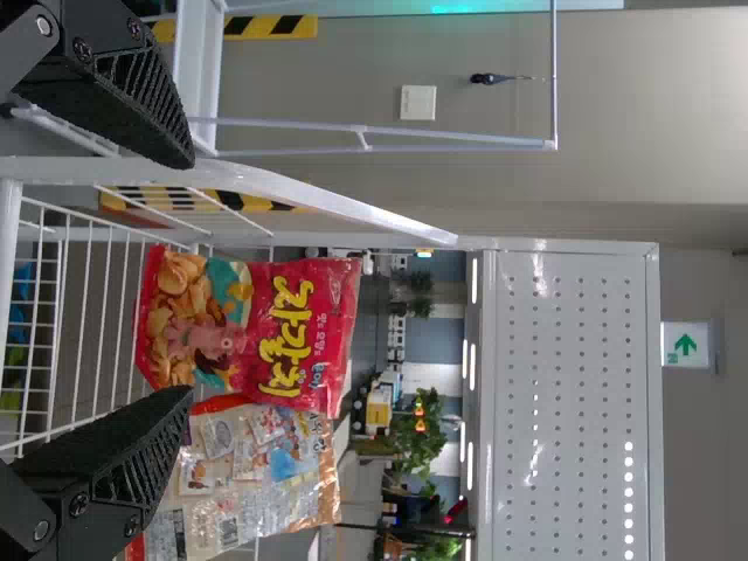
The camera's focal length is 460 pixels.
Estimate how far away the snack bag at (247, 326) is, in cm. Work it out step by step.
Actual size ~ 21.2 cm
Endpoints: (139, 314), (349, 339)
Apparent size = sqrt((349 - 139)**2 + (339 - 314)**2) = 211 px
Distance from the camera = focal length * actual size / apparent size = 460 * 21.2 / 211 = 46.2 cm
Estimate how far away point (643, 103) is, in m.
1.492
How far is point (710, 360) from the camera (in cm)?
222.2
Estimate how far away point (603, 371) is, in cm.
49.5
